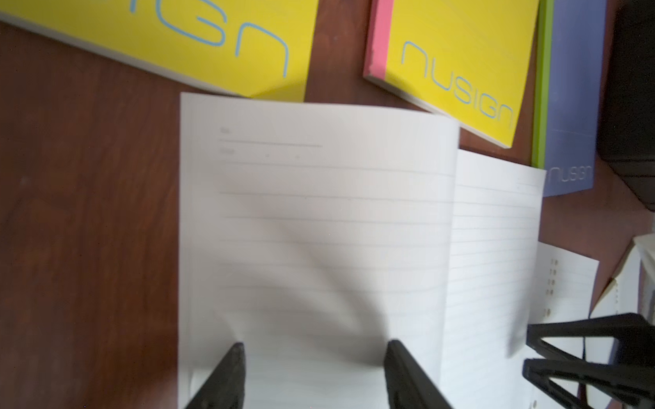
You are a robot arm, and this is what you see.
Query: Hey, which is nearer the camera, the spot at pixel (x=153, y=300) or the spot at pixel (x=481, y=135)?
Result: The spot at pixel (x=153, y=300).
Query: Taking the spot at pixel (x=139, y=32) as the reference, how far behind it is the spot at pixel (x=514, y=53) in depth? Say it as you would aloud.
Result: Eleven centimetres.
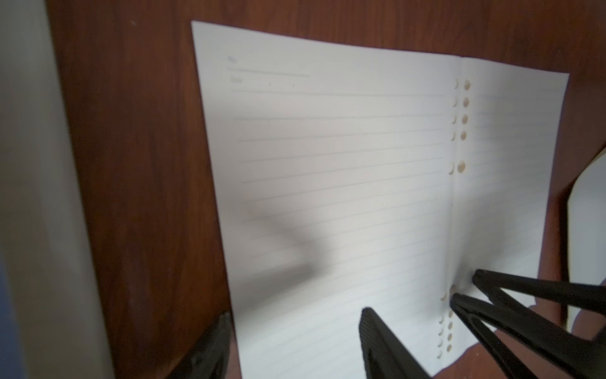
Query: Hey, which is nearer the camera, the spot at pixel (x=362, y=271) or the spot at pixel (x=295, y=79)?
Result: The spot at pixel (x=295, y=79).
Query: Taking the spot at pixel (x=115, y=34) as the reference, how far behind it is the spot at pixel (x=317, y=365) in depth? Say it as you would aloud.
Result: Five centimetres.
